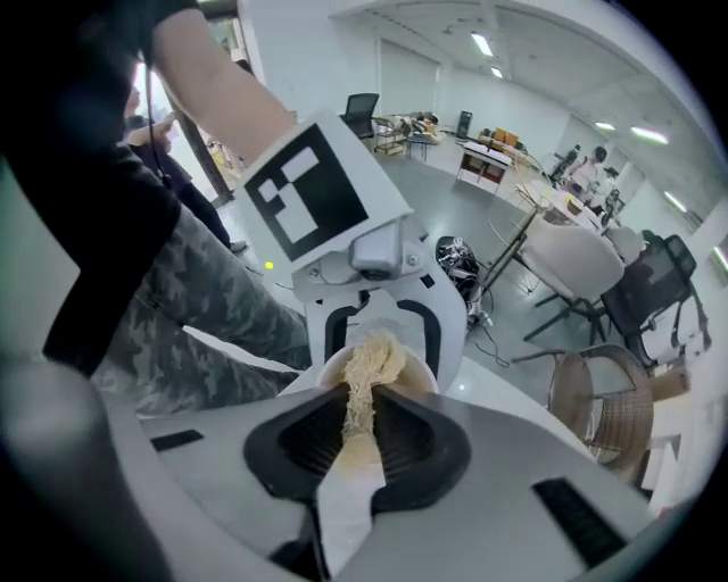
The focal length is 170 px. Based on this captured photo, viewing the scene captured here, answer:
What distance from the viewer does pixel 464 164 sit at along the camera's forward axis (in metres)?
1.665

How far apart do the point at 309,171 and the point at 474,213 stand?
1.956 m

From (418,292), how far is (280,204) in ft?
0.337

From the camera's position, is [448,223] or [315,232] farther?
[448,223]

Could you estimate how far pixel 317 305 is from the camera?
0.453 ft

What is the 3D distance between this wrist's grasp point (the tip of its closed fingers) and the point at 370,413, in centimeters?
2.6

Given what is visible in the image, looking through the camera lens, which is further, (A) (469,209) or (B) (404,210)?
(A) (469,209)

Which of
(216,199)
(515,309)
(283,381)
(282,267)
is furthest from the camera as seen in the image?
(216,199)

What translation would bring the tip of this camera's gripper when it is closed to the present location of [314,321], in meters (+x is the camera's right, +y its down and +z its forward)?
(-0.035, -0.032, 0.037)

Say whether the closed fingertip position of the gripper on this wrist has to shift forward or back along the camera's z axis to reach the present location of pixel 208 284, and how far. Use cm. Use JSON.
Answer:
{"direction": "forward", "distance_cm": 16.1}

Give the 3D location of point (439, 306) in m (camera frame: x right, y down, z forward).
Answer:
(0.054, 0.007, 0.117)

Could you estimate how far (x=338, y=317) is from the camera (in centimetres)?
14.3

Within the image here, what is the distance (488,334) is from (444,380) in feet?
3.400

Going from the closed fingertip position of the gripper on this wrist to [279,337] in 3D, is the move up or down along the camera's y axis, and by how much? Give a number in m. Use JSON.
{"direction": "down", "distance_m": 0.081}

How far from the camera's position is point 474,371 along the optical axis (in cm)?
18.4

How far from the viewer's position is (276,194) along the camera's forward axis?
0.258 ft

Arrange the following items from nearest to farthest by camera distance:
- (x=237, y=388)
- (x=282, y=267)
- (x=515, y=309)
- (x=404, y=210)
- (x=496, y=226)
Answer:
(x=404, y=210)
(x=282, y=267)
(x=237, y=388)
(x=515, y=309)
(x=496, y=226)

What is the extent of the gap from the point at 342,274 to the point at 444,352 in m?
0.094

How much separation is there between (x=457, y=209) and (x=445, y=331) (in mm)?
1847

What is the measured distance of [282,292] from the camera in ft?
3.712

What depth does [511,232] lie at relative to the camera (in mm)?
1316

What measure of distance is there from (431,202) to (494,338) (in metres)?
1.366

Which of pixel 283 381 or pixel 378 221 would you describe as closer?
pixel 378 221

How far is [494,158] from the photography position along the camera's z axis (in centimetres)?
134.1

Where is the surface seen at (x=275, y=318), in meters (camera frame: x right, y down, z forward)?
(-0.272, 0.070, 0.496)

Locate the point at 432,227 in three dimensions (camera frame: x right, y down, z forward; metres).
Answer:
(0.585, -0.581, 1.348)

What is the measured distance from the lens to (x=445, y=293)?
11.5 centimetres
